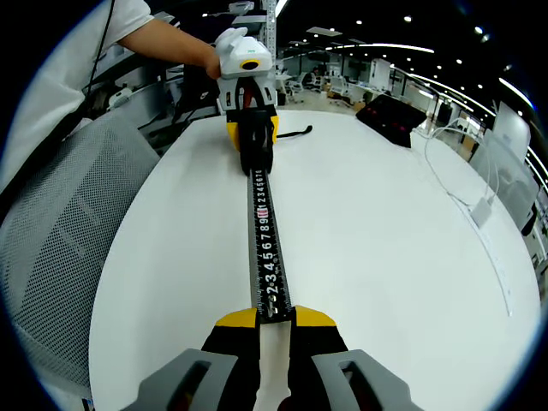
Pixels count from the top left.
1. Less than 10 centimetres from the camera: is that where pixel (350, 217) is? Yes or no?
No.
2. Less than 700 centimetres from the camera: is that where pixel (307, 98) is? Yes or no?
Yes.
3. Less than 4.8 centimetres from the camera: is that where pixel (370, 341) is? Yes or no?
No.
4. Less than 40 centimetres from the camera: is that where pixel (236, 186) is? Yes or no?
Yes.
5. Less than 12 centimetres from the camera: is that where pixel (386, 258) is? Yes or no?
No.
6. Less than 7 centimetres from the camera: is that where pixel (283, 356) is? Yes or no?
No.
